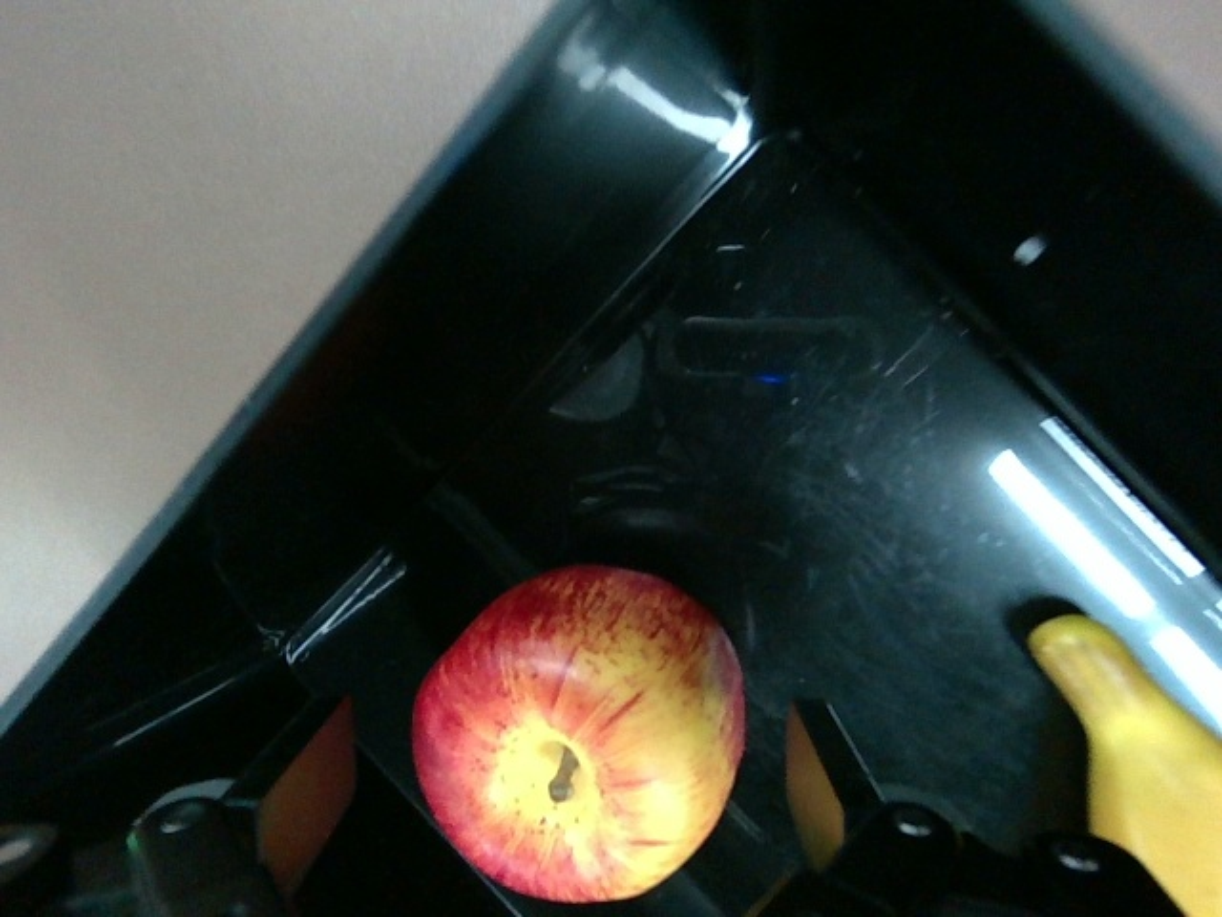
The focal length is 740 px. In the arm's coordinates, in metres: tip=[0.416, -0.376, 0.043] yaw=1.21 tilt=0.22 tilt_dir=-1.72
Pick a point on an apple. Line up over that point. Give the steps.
Apple: pixel (579, 732)
Where the gripper would land: (570, 746)
Offset right in the image ≈ 0.007 m
Offset up in the image ≈ 0.013 m
Image right, in the arm's axes = (cos(yaw), sin(yaw)) = (cos(1.21), sin(1.21)) = (0.353, 0.936)
Image up, in the arm's axes = (-sin(yaw), cos(yaw)) = (-0.936, 0.353)
Move = offset right · image right + offset up · image up = 0.007 · (0.353, 0.936) + 0.013 · (-0.936, 0.353) = (-0.010, 0.011) m
Target = tip + move = (0.416, -0.376) + (-0.010, 0.011) = (0.406, -0.365) m
Distance to move = √((-0.010)² + 0.011²) = 0.015 m
Lined up to begin with (within 0.02 m)? 0.015 < 0.02, so yes
